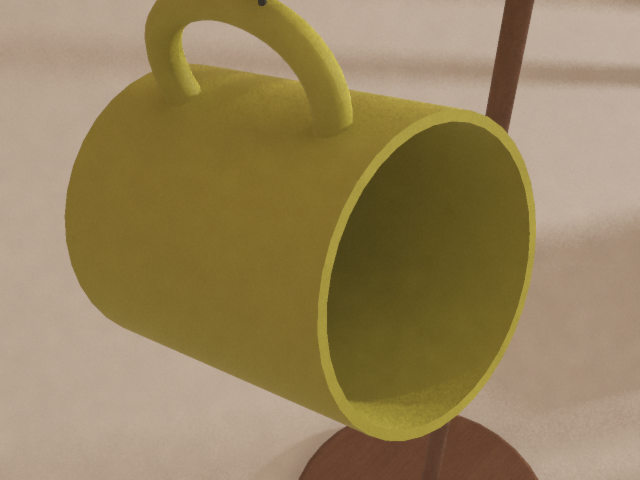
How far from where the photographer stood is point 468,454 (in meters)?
0.720

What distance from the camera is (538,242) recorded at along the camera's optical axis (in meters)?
0.845

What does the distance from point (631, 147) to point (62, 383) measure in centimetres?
46.2

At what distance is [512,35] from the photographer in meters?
0.397

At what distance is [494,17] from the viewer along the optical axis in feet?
3.282

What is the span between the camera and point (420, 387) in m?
0.324

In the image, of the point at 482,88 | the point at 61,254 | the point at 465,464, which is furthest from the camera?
the point at 482,88

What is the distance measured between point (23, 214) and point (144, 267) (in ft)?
1.865

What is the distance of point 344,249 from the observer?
37.0 centimetres

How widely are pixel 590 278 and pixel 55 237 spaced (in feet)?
1.249

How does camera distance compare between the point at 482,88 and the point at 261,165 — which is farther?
the point at 482,88

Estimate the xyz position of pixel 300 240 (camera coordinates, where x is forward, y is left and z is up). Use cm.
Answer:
(27.0, 0.4, 0.0)

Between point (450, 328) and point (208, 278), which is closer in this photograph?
point (208, 278)

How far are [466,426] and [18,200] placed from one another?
0.368 meters

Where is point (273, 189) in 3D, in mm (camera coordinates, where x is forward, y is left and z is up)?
(280, 11, 12)

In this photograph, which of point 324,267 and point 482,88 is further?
point 482,88

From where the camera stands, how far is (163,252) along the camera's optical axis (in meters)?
0.304

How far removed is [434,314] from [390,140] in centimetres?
8.4

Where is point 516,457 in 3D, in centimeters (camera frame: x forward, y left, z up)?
(71.9, -12.0, -13.3)

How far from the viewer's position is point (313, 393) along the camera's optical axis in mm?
283

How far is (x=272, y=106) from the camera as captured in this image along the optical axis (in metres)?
0.303

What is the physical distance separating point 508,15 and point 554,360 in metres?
0.429

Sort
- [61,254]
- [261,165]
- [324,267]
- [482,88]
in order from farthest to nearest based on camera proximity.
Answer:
[482,88] → [61,254] → [261,165] → [324,267]
